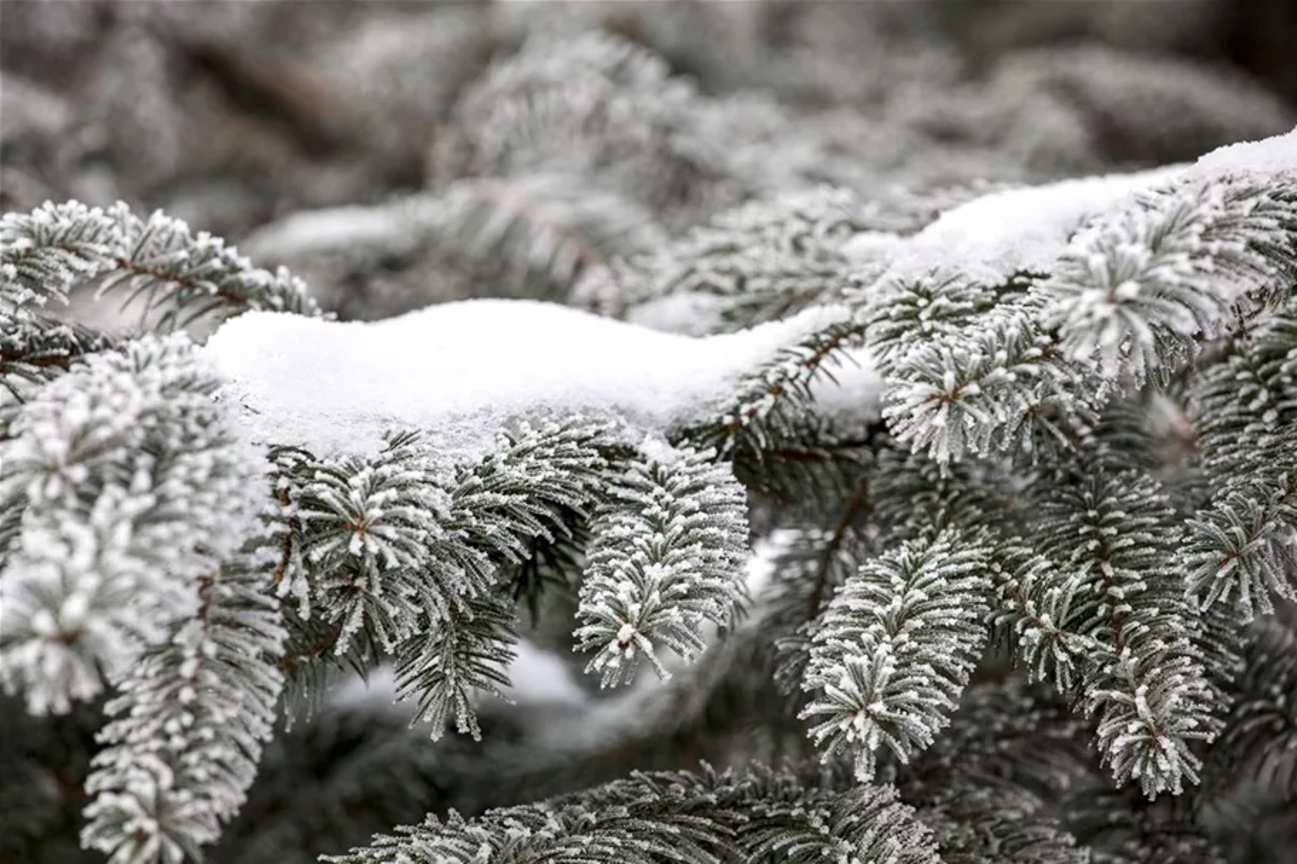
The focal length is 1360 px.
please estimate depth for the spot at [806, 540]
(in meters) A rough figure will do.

0.47 m

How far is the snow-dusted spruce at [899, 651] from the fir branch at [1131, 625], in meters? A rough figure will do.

0.07 m

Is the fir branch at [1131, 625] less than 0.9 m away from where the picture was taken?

Yes

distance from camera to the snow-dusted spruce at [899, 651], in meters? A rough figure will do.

0.36 m

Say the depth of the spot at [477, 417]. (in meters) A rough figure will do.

0.40 m

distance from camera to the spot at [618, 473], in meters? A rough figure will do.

0.40 m

